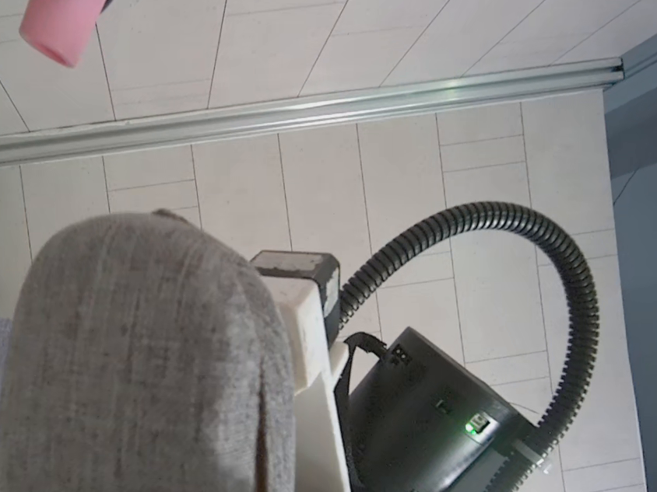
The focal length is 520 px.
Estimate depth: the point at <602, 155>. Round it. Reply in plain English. It's about 90 cm away.
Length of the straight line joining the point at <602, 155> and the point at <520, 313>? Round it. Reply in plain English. 24 cm or so.
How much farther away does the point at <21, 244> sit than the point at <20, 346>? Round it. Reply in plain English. Close to 55 cm.
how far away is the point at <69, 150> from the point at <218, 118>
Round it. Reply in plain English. Approximately 21 cm.
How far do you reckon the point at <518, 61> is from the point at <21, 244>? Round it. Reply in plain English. I'd say 69 cm.
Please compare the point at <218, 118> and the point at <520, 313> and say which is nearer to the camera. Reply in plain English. Closer: the point at <218, 118>
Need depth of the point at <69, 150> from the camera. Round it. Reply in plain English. Close to 66 cm.
